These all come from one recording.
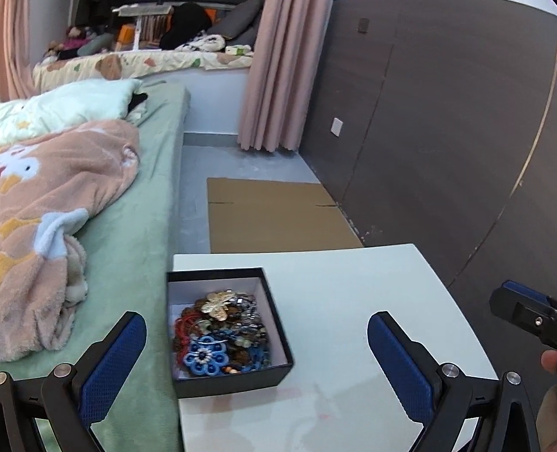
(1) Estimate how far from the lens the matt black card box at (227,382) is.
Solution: 190 mm
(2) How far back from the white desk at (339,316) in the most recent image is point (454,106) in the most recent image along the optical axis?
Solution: 345 mm
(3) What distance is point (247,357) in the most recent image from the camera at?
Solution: 226 mm
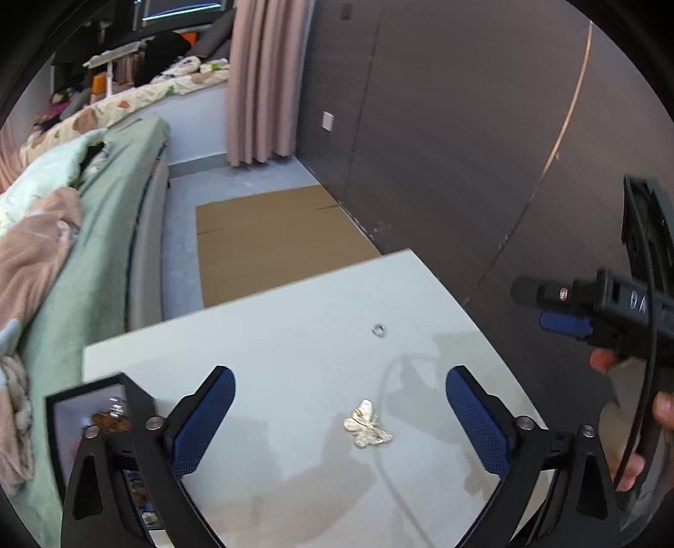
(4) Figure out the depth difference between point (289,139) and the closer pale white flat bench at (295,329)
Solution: 1106 mm
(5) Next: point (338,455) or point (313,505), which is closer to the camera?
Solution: point (313,505)
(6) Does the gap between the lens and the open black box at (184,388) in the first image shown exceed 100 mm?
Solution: yes
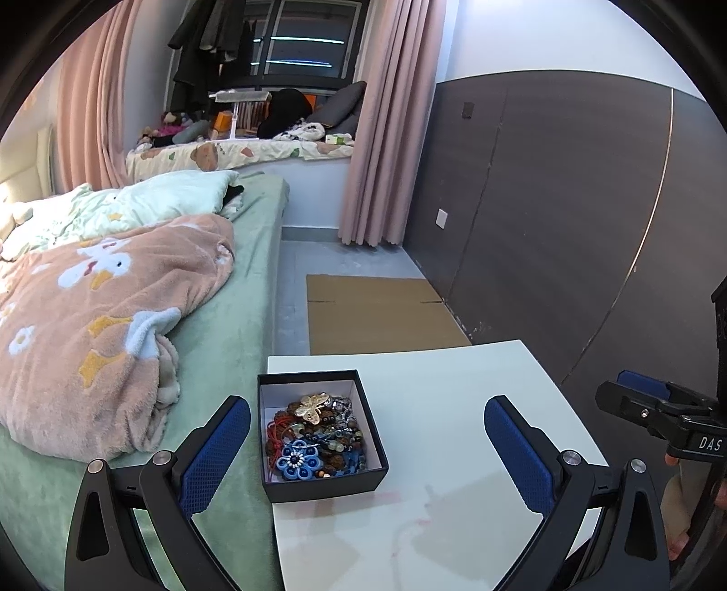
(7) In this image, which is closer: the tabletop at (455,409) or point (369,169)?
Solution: the tabletop at (455,409)
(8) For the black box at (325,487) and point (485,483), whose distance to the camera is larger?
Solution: point (485,483)
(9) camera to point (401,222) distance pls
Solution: 1690 mm
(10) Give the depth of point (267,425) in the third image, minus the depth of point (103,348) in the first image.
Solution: 182 mm
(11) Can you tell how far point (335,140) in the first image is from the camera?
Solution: 1404 mm
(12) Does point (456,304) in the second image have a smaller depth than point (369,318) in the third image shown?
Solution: yes
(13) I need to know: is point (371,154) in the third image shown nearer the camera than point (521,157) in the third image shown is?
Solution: no
